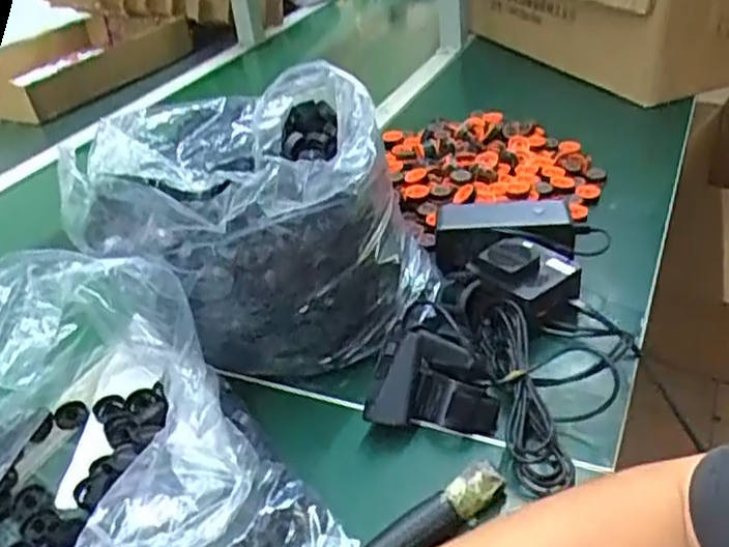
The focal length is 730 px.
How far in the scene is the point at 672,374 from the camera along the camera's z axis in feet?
4.936

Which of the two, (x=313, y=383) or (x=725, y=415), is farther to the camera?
(x=725, y=415)

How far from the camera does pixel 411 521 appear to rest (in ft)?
1.500

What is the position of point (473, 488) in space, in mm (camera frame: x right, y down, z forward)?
(71, 140, 474)

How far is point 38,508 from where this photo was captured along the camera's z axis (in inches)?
20.11

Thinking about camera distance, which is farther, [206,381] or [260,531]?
[206,381]

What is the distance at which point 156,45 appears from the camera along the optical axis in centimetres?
138.7

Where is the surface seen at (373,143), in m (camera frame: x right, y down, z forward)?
(0.007, -0.099, 0.557)

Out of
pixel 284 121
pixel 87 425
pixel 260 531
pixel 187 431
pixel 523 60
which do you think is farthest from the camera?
pixel 523 60

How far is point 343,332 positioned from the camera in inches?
22.22

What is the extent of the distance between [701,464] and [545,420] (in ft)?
0.510

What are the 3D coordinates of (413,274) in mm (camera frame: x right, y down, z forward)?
(43, 0, 629)

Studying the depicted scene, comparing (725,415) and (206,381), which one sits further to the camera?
(725,415)

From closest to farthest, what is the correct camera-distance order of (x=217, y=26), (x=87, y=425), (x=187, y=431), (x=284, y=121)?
(x=187, y=431) < (x=87, y=425) < (x=284, y=121) < (x=217, y=26)

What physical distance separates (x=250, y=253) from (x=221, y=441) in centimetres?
13.0

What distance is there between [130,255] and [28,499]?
0.632 ft

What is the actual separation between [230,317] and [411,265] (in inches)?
6.87

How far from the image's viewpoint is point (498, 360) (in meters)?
0.572

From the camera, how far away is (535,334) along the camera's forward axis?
0.620 m

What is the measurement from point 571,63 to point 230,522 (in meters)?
0.886

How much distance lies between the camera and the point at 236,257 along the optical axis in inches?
20.03

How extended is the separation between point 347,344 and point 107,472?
0.199m

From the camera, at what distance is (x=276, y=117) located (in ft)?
2.181
